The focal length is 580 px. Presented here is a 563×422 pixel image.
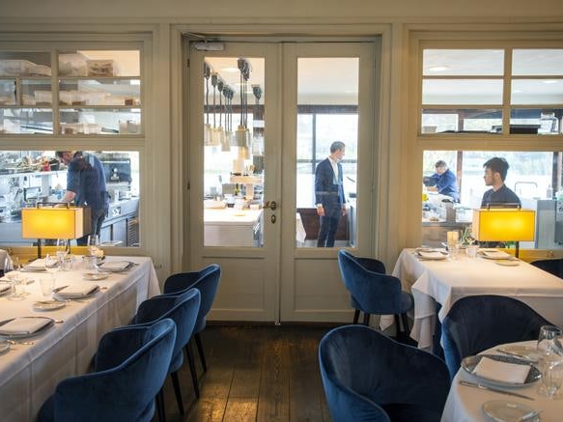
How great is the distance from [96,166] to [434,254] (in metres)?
2.93

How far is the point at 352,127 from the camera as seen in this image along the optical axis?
5141 millimetres

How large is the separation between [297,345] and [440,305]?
136 cm

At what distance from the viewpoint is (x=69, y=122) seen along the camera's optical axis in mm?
4958

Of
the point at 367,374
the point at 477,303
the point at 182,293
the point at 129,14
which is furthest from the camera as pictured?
the point at 129,14

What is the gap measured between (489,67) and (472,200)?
3.72 ft

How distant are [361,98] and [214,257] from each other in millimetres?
1927

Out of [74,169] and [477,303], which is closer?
[477,303]

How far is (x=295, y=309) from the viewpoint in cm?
523

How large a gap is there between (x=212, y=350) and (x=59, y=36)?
292 cm

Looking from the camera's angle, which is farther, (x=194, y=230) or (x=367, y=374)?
(x=194, y=230)

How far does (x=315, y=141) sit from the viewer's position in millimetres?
5145

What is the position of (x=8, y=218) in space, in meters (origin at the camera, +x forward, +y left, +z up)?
(5.07, 2.41, -0.07)

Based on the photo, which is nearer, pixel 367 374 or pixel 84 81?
pixel 367 374

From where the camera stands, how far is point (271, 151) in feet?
16.8

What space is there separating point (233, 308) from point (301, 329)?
0.65 m

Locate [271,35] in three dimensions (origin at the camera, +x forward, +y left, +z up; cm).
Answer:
(499, 8, 152)

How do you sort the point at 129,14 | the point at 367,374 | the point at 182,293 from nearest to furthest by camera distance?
the point at 367,374
the point at 182,293
the point at 129,14

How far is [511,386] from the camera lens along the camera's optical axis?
201cm

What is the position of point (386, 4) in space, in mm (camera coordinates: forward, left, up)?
(4746, -860, 1690)

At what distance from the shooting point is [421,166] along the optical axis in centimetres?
497

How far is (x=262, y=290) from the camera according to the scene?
525 centimetres

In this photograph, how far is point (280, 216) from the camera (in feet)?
17.0
